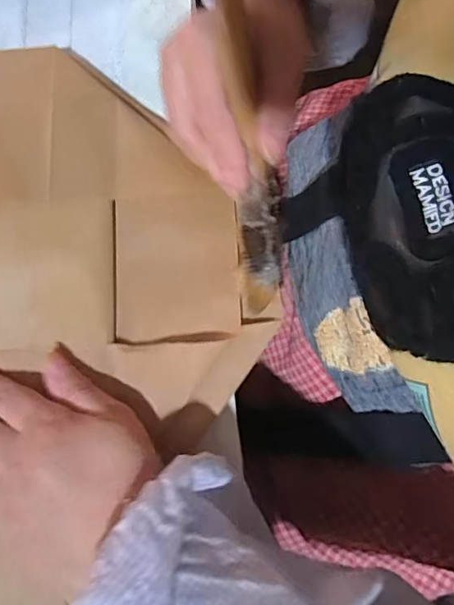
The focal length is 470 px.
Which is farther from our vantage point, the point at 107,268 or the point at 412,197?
the point at 107,268

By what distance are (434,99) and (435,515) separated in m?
0.293

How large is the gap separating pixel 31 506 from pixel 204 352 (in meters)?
0.117

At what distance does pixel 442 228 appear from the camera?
0.196 metres

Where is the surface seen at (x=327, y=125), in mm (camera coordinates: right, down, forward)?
(74, -134, 334)

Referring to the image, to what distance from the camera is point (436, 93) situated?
0.184 metres

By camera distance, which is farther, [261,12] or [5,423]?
[5,423]

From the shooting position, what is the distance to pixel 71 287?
312mm

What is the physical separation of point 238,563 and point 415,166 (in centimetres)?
18.9

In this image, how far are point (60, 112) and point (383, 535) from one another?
37.9cm

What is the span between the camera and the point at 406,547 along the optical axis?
1.304 ft

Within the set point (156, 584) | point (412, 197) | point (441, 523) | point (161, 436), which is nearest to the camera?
point (412, 197)

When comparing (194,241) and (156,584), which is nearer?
(156,584)

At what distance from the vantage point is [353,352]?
30.9cm

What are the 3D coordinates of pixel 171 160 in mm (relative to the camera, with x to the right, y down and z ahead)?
(-39, -103, 316)

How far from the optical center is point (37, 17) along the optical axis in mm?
352

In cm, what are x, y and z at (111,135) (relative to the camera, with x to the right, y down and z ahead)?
(-8.4, -12.1, 31.2)

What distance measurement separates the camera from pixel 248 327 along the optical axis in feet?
1.007

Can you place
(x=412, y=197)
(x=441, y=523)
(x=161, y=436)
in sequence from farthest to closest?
(x=441, y=523), (x=161, y=436), (x=412, y=197)

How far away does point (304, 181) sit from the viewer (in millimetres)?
340

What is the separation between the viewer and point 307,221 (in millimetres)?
339

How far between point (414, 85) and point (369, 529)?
1.052ft

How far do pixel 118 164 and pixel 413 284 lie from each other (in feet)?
0.676
